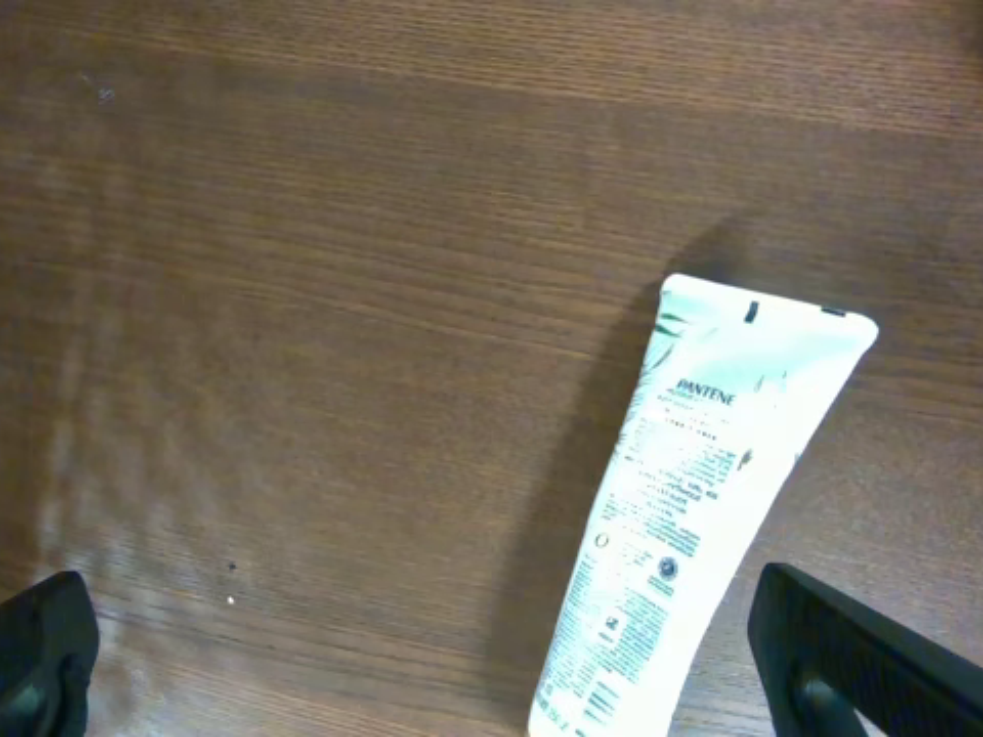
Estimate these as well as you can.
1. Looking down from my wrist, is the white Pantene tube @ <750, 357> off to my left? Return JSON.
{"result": false}
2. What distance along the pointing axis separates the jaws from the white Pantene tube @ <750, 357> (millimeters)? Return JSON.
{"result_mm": 139}
